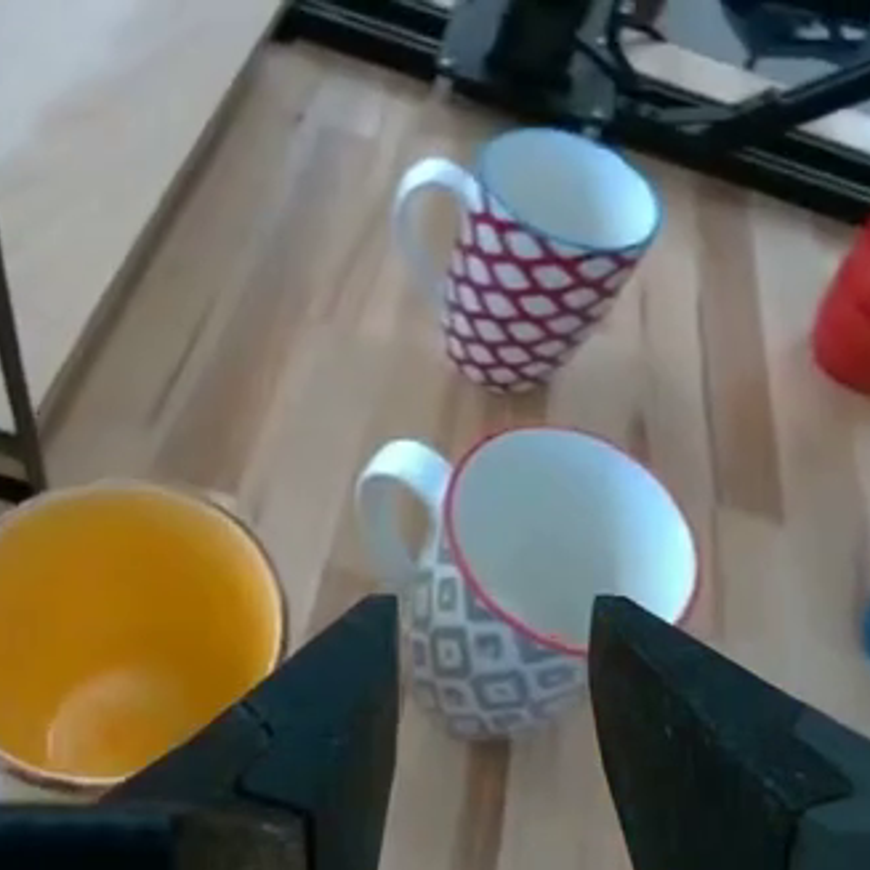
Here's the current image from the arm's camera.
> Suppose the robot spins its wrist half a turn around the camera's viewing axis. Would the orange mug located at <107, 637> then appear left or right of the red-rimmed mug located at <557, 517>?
right
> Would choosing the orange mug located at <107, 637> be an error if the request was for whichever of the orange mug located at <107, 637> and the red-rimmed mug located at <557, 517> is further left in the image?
no
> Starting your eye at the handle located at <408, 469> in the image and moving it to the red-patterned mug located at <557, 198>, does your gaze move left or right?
right
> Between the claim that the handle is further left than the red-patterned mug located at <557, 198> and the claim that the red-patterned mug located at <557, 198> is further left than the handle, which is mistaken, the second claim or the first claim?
the second claim
